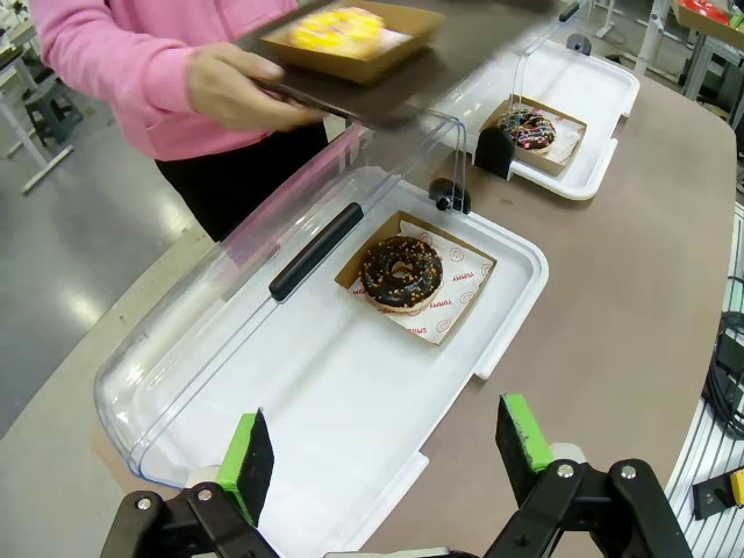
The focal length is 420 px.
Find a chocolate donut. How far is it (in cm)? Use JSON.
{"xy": [401, 267], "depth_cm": 48.2}
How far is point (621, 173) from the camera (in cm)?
57.3
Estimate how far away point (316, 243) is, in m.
0.295
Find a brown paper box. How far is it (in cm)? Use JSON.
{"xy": [347, 276], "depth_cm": 48.2}
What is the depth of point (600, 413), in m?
0.400
